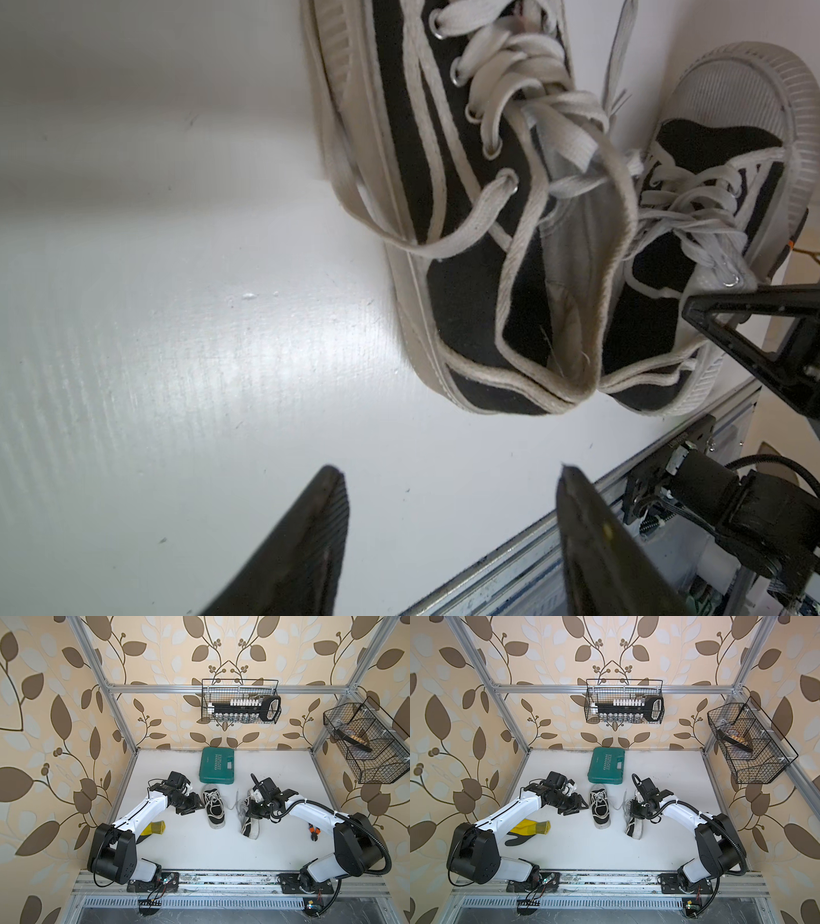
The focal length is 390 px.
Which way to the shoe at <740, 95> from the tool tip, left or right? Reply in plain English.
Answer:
Pretty sure it's right.
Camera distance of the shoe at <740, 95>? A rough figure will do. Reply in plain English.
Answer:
Roughly 241 millimeters from the viewpoint.
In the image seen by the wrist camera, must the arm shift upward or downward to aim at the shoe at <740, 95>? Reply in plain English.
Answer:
Looks like up.
